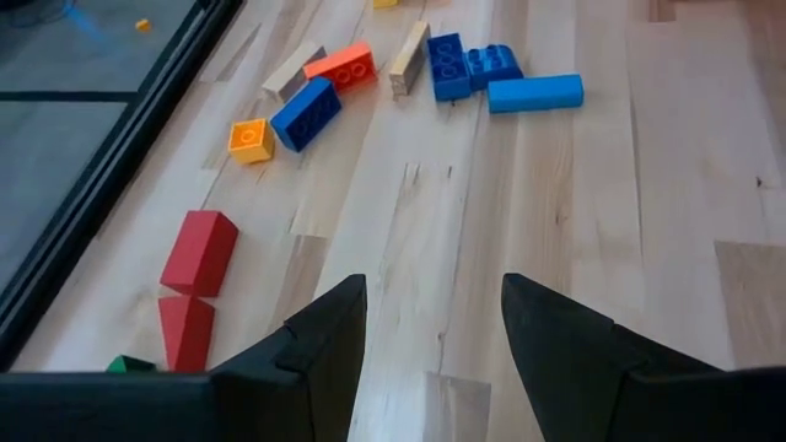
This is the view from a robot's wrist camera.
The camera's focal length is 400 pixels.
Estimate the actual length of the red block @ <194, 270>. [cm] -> 6.4 cm
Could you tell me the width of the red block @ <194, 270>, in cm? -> 4.0 cm
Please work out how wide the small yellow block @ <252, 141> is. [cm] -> 3.9 cm
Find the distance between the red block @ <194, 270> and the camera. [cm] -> 28.5 cm
